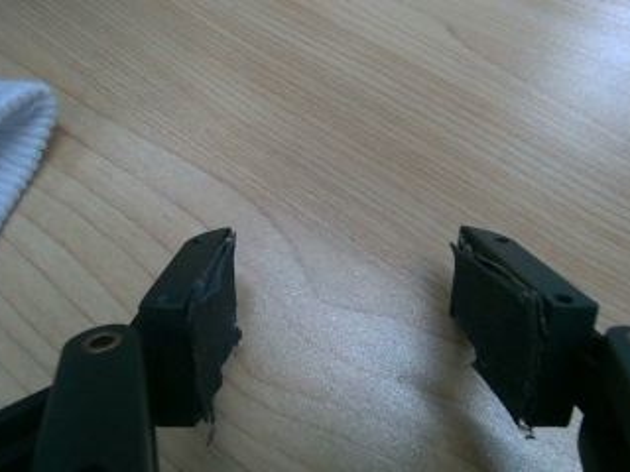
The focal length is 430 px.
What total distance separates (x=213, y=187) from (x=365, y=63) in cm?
6.9

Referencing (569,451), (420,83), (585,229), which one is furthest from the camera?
(420,83)

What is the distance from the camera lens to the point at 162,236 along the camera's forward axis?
11.9 cm

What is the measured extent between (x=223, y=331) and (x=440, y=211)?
0.234 feet

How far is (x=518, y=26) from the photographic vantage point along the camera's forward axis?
0.15m

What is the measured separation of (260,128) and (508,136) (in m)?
0.08

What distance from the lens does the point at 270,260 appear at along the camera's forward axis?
11.6cm

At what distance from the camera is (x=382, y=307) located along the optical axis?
0.361 feet

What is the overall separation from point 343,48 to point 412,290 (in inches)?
3.56

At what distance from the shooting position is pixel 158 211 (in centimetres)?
12.2

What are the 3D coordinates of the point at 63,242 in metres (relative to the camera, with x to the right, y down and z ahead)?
(-0.070, 0.002, 0.118)

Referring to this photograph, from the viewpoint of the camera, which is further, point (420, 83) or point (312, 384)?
point (420, 83)

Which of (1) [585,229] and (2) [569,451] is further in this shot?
(1) [585,229]

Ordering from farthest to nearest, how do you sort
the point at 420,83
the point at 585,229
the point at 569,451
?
the point at 420,83
the point at 585,229
the point at 569,451

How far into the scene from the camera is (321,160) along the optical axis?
0.426 feet

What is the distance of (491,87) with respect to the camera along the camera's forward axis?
0.14 meters

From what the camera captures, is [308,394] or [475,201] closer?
[308,394]

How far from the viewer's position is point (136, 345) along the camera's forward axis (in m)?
0.06

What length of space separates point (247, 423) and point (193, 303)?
45 millimetres

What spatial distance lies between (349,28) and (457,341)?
0.376ft

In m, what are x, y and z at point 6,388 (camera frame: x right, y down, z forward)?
(-0.074, 0.037, 0.101)

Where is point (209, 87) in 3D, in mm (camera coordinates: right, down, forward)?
(-35, -50, 142)

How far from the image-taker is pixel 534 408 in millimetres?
69
